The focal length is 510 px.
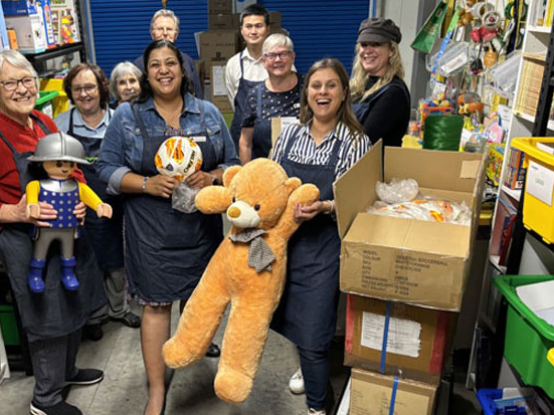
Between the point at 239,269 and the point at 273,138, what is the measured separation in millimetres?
778

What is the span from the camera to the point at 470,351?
2.67m

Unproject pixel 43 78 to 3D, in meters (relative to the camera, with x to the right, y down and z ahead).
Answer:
(-1.59, -0.88, 3.39)

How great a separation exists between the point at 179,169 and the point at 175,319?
4.65 ft

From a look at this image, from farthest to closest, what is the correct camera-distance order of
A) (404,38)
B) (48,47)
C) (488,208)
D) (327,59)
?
(404,38) > (48,47) > (488,208) > (327,59)

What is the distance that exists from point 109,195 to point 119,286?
623 millimetres

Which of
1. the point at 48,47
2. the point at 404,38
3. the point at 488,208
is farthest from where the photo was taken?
the point at 404,38

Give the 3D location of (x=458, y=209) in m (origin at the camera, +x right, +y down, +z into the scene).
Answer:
(0.71, 0.01, 2.02)

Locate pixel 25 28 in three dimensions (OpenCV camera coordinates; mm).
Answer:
(-1363, -970, 2700)

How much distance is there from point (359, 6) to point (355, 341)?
4.41 meters

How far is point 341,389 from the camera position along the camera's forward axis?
244 cm

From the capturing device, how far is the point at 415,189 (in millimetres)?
2167

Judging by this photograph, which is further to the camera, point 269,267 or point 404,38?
point 404,38

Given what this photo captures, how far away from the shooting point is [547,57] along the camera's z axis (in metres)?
1.77

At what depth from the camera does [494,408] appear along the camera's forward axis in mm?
1859

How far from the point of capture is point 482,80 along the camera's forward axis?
332cm

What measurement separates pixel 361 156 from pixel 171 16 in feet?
6.99

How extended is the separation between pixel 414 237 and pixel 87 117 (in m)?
1.80

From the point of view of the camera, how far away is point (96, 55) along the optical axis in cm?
563

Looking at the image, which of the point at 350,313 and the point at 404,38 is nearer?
the point at 350,313

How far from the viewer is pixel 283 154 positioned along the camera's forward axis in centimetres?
202

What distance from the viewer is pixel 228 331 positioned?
5.98 ft

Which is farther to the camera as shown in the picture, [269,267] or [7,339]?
[7,339]
